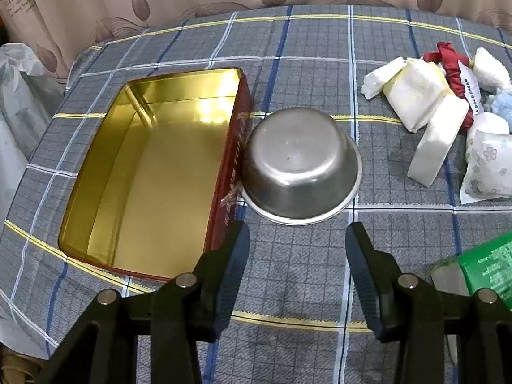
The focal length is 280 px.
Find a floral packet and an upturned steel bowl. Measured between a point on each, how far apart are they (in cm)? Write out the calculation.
Floral packet: pixel (502, 167), depth ~ 20.5 cm
Upturned steel bowl: pixel (301, 162), depth ~ 23.3 cm
Gap in the image plane ~ 19.0 cm
Depth gap = 23.3 - 20.5 = 2.8 cm
Straight-line distance = sqrt(gap in the image plane**2 + depth gap**2) = sqrt(19.0**2 + 2.8**2) = 19.2 cm
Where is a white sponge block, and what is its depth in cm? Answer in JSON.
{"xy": [435, 140], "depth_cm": 20.8}
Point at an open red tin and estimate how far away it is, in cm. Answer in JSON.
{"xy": [152, 167], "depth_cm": 28.6}
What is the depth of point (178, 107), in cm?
33.6
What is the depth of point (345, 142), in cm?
25.1
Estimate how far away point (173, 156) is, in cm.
29.3
